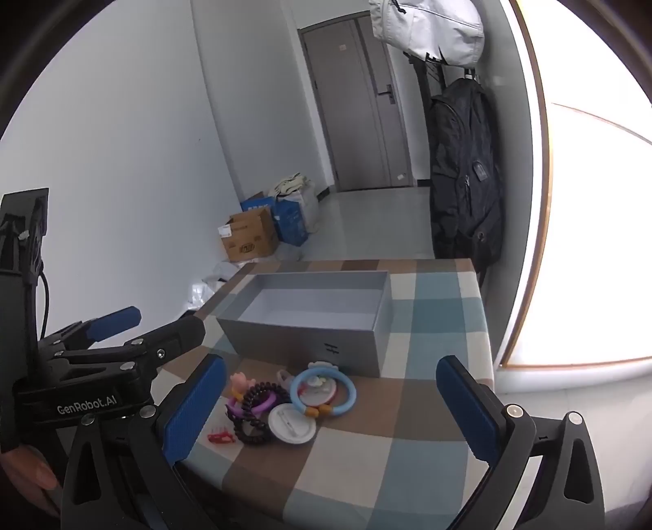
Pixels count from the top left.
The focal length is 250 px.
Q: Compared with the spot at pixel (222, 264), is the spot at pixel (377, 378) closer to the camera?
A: Yep
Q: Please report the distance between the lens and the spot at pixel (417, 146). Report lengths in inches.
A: 81.9
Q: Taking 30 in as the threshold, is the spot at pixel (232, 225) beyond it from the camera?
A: Yep
